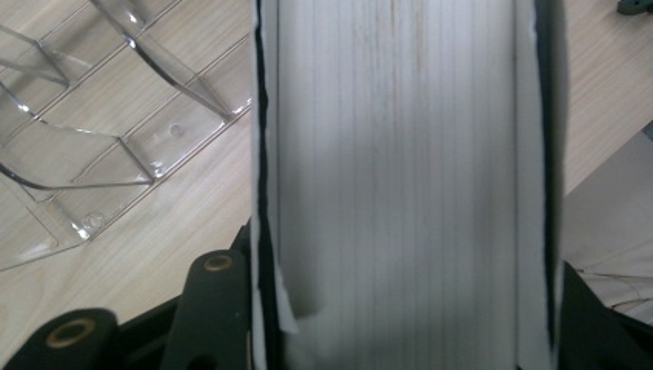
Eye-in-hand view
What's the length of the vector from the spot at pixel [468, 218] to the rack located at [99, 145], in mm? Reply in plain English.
In the real scene, the spot at pixel [468, 218] and the rack located at [99, 145] are separated by 291 millimeters, point to point.
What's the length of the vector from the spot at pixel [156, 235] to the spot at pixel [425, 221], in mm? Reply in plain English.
In the real scene, the spot at pixel [156, 235] and the spot at pixel [425, 221] are separated by 261 millimeters, point to point.
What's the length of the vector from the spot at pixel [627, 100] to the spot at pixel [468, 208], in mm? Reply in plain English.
In the real scene, the spot at pixel [627, 100] and the spot at pixel [468, 208] are separated by 331 millimeters, point to point.
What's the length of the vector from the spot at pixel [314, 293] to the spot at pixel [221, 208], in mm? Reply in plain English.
In the real scene, the spot at pixel [314, 293] and the spot at pixel [221, 208] are separated by 223 millimeters, point to point.
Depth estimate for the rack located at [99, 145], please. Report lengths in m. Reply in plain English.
The z-distance from the camera to the rack located at [99, 145] is 0.264 meters.
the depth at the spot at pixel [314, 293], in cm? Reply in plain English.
The spot at pixel [314, 293] appears at a camera distance of 6.7 centimeters.
